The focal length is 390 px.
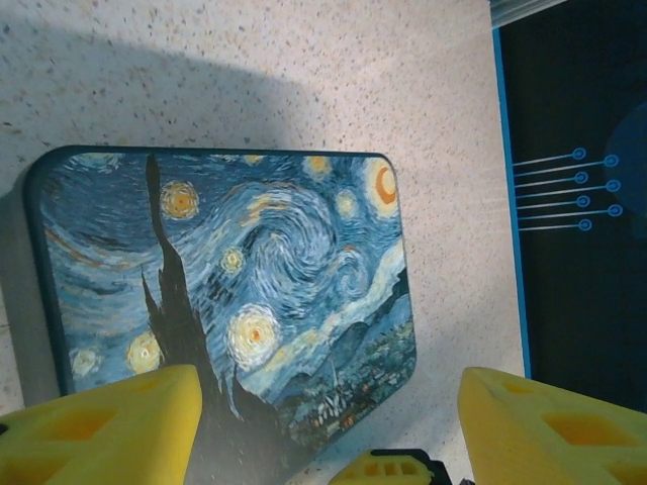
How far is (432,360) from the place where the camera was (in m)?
0.399

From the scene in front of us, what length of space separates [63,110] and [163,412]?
0.152 meters

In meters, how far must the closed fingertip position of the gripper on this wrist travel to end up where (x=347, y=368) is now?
0.092

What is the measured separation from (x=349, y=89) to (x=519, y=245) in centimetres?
48.1

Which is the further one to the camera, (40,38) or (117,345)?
(40,38)

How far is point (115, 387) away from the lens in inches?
3.04

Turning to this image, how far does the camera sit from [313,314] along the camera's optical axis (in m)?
0.167

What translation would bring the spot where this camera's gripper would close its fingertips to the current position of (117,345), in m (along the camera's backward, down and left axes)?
(-0.015, -0.006, 0.058)

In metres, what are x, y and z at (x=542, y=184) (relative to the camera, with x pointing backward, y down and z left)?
(-0.641, -0.094, -0.359)

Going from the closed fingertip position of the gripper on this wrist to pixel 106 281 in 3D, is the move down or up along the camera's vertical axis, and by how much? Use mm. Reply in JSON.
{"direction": "up", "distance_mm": 23}

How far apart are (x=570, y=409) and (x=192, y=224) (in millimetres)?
110

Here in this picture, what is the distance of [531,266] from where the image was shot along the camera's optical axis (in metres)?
0.663

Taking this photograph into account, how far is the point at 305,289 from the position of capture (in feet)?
0.538

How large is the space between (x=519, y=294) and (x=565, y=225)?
0.431ft

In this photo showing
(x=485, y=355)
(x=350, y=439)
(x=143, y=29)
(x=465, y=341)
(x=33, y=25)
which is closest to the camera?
(x=33, y=25)

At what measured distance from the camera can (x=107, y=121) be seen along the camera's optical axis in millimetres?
180

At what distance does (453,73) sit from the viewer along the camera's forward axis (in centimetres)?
48.1

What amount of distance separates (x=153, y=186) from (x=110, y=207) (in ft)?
0.046

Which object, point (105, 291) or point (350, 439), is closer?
point (105, 291)

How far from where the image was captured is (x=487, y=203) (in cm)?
54.3

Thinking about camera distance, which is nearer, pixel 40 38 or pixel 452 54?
pixel 40 38

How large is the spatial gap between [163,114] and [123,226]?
0.365 feet

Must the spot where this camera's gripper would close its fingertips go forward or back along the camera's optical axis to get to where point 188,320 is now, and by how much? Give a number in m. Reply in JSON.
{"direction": "forward", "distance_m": 0.032}

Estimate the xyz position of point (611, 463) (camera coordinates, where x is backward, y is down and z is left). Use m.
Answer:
(-0.056, 0.032, -0.041)

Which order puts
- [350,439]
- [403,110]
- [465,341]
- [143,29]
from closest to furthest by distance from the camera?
1. [143,29]
2. [350,439]
3. [403,110]
4. [465,341]

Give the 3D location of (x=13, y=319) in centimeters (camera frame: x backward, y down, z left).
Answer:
(-14.9, 3.0, 11.9)

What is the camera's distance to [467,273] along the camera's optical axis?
18.76 inches
